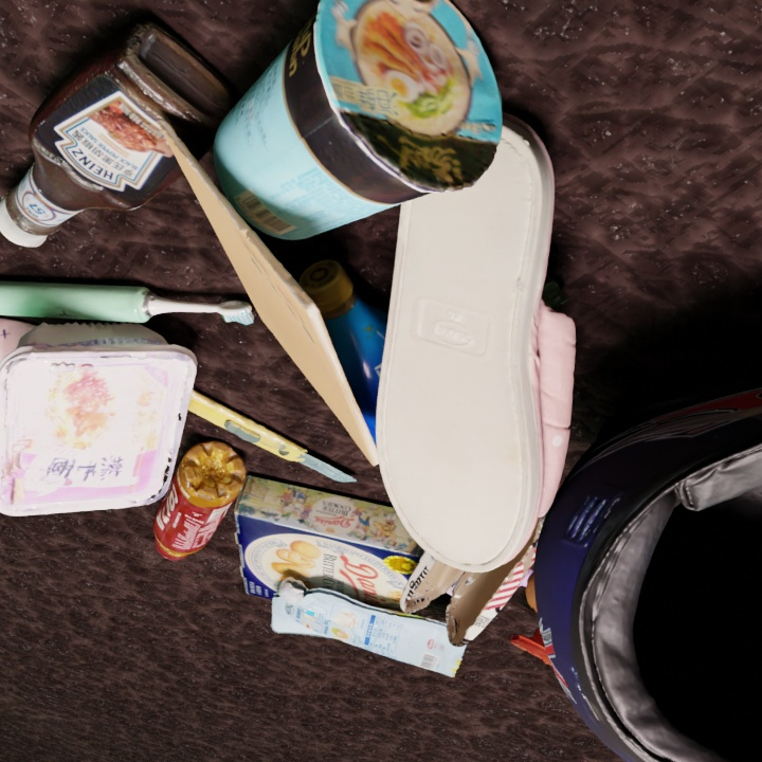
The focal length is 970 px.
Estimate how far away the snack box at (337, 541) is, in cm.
92.6
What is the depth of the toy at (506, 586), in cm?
88.2
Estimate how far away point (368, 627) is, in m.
0.916
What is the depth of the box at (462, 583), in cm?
80.7
